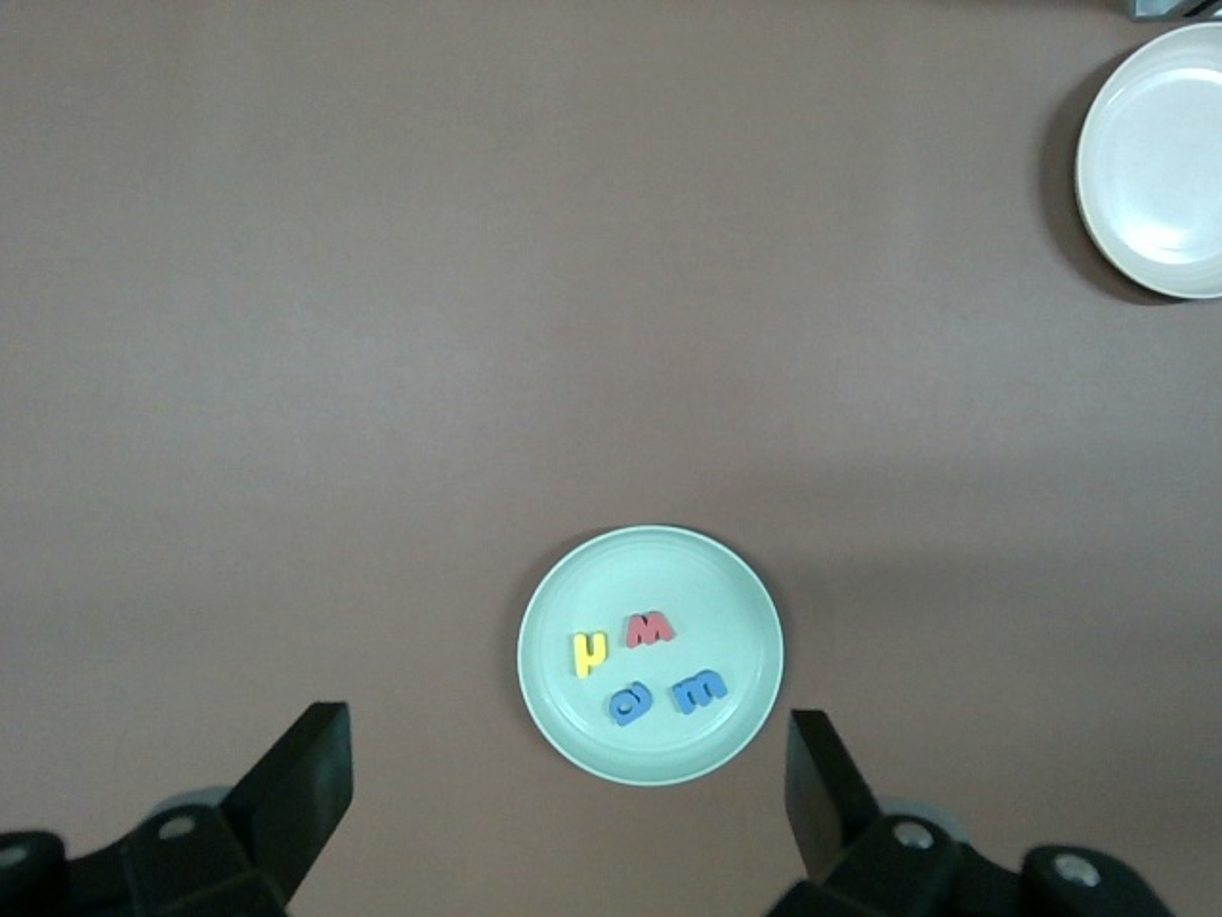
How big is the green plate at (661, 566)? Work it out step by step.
True size: about 19.9 cm
Opposite edges: (518, 656), (783, 656)
Size in pixels = 783 - 518 = 265 px
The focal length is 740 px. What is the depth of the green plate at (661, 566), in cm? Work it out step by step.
Depth = focal length * true size / size in pixels = 740 * 19.9 / 265 = 55.6 cm
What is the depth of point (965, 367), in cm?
57.5
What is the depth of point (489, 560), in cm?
57.1
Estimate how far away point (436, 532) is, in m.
0.569
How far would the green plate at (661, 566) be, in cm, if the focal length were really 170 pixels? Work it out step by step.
Depth = focal length * true size / size in pixels = 170 * 19.9 / 265 = 12.8 cm
